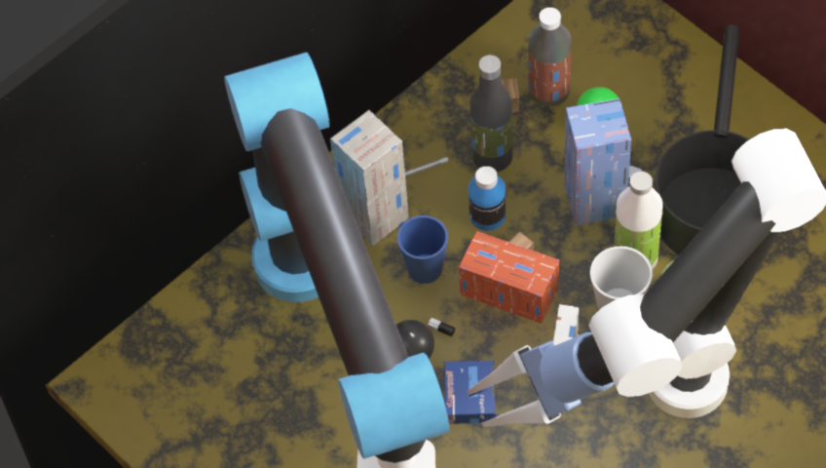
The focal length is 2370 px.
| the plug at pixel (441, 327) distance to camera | 3.31 meters |
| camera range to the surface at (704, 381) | 3.20 meters |
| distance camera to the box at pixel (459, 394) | 3.23 meters |
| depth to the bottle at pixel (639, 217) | 3.23 meters |
